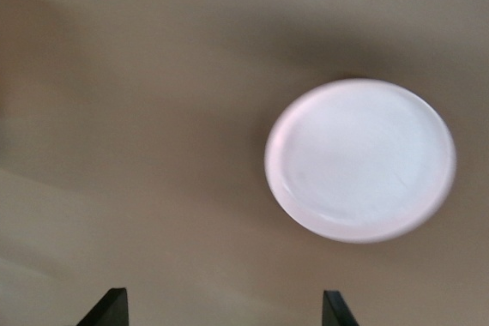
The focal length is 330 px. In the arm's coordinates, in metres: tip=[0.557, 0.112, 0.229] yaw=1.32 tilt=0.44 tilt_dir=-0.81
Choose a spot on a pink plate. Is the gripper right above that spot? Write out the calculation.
Pink plate: pixel (359, 159)
Where the gripper would land: (288, 138)
Offset right in the picture ≈ 0.078 m
Offset up in the picture ≈ -0.019 m
Picture right, in the arm's axes = (cos(yaw), sin(yaw)) = (cos(1.32), sin(1.32)) = (0.248, 0.969)
Picture up, in the arm's axes = (-sin(yaw), cos(yaw)) = (-0.969, 0.248)
Move = offset right * picture right + offset up * picture up = 0.078 * (0.248, 0.969) + (-0.019) * (-0.969, 0.248) = (0.038, 0.071) m
New position = tip + move = (0.557, 0.112) + (0.038, 0.071) = (0.595, 0.183) m
Distance to move = sqrt(0.038^2 + 0.071^2) = 0.081 m
Lined up (within 0.02 m)? 0.081 >= 0.02, so no
